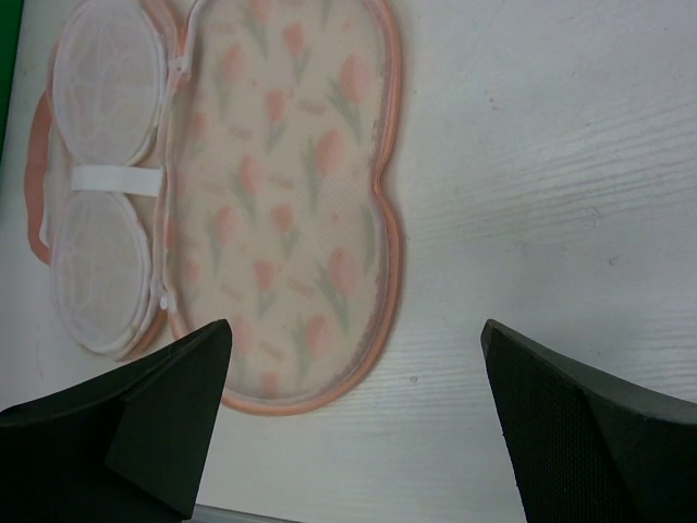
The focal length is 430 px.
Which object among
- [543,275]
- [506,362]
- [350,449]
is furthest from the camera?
[350,449]

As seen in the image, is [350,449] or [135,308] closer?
[350,449]

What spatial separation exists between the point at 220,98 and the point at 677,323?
0.317m

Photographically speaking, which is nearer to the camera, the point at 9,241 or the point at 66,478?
the point at 66,478

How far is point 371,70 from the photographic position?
0.256 metres

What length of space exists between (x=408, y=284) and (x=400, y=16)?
15.5cm

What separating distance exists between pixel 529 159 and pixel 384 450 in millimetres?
185

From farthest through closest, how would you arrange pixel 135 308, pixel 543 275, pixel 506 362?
1. pixel 135 308
2. pixel 543 275
3. pixel 506 362

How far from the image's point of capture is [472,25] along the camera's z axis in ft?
0.742

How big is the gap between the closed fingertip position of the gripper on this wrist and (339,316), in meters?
0.124

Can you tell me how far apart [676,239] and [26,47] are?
24.69 inches

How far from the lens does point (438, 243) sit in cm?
23.9

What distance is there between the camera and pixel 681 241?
18.4 cm

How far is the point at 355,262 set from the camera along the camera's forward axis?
0.266m

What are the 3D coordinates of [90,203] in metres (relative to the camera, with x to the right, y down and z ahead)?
(-0.238, -0.058, 0.379)

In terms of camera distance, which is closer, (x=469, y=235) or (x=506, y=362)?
(x=506, y=362)

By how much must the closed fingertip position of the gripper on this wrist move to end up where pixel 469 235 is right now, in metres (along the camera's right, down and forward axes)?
(0.062, -0.035, 0.081)

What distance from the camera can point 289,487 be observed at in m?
0.300

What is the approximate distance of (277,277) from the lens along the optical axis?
0.297 m

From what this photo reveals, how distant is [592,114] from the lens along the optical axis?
0.654 ft

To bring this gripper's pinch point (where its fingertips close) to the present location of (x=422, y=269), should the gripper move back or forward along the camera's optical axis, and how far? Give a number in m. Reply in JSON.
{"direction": "forward", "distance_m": 0.095}

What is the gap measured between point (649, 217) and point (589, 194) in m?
0.027

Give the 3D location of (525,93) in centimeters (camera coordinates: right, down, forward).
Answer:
(8.5, -8.8, 21.4)

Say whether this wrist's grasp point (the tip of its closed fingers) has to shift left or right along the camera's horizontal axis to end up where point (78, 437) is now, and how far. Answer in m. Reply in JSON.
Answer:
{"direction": "left", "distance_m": 0.044}

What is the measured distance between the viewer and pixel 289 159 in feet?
0.949

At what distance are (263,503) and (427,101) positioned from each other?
0.975 feet

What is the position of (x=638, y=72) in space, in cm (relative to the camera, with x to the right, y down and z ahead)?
(12.6, -8.8, 19.0)
